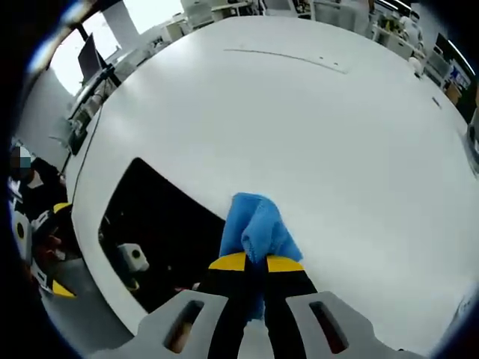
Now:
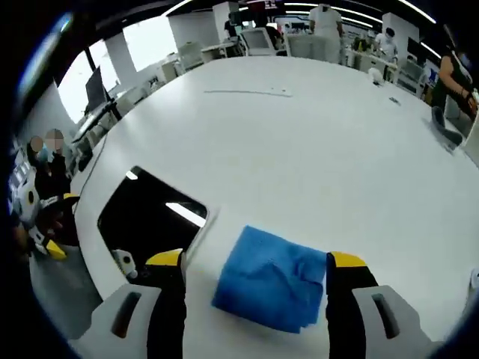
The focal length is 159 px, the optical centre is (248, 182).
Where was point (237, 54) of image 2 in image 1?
[251, 13]
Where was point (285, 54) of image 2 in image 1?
[309, 18]
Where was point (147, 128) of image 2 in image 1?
[148, 98]
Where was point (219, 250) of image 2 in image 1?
hidden
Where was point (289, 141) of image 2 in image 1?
[357, 147]
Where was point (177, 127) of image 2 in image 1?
[190, 98]
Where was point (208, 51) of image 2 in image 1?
[219, 10]
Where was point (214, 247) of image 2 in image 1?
hidden
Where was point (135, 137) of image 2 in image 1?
[132, 112]
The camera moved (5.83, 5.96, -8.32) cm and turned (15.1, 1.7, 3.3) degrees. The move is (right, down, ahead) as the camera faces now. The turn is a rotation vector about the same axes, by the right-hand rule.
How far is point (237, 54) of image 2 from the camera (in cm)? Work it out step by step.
In image 1: (251, 13)
Lens distortion: too large to triangulate
Depth by eye ≈ 302.0 cm
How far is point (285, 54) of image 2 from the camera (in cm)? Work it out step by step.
In image 1: (309, 18)
Lens distortion: too large to triangulate
Depth by eye ≈ 158.2 cm
